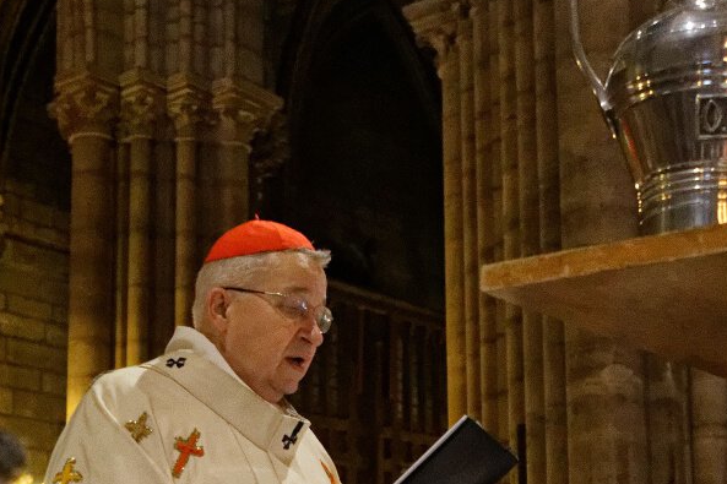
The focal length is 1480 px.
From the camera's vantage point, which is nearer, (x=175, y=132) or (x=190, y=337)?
(x=190, y=337)

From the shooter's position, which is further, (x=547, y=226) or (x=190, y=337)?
(x=547, y=226)

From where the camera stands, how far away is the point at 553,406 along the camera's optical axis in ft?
22.6

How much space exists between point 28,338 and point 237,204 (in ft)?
15.4

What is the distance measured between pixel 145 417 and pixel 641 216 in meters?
1.29

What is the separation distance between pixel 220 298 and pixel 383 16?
1354 cm

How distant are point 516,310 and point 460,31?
2.11 metres

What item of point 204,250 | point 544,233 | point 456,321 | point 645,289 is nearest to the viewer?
point 645,289

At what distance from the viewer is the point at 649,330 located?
7.84 feet

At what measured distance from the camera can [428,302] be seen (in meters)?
17.1

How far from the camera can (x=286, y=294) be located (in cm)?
328

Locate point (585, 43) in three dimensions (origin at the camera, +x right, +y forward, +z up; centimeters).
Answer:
(96, 652, 86)

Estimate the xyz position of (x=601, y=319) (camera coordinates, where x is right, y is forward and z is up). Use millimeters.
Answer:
(369, 2312, -120)

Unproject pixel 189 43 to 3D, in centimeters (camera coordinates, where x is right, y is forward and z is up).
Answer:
(-135, 1156, 154)

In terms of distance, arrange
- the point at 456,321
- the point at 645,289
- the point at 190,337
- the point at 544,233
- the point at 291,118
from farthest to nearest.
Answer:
1. the point at 291,118
2. the point at 456,321
3. the point at 544,233
4. the point at 190,337
5. the point at 645,289

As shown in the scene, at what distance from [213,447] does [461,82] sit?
595cm

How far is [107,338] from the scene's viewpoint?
447 inches

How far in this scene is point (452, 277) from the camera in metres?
8.72

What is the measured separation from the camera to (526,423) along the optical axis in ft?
23.7

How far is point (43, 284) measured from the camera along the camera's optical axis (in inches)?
618

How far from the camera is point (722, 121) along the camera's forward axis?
2.12 metres

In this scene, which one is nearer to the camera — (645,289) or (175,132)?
(645,289)

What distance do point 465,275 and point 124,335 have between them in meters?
3.62
